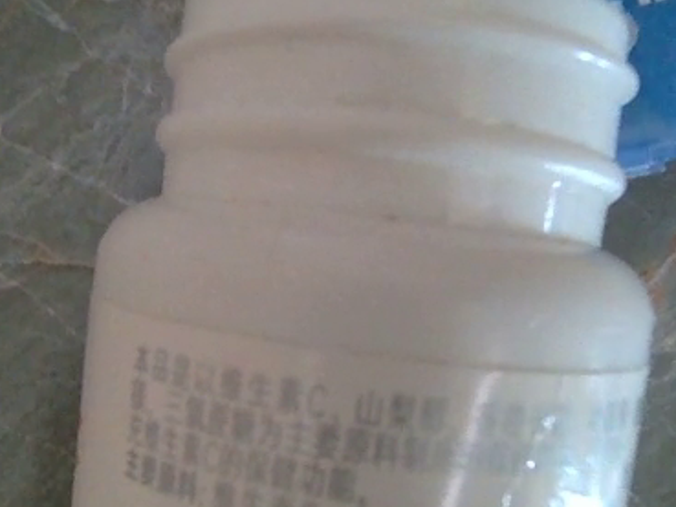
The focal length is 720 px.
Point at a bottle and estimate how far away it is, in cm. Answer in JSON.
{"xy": [369, 346], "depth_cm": 4.9}
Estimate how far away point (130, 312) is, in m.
0.057
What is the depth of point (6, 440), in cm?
10.2
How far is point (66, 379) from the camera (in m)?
0.102
